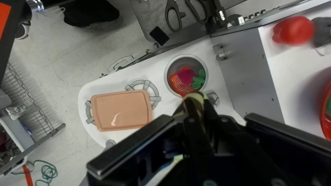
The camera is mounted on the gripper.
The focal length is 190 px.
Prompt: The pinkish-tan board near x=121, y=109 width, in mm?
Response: 154 mm

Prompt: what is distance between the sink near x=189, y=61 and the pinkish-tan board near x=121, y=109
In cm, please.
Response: 31.3 cm

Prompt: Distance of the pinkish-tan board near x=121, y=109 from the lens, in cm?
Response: 72.5 cm

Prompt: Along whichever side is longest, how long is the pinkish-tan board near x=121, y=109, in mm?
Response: 235 mm

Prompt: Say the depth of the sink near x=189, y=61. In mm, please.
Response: 697 mm

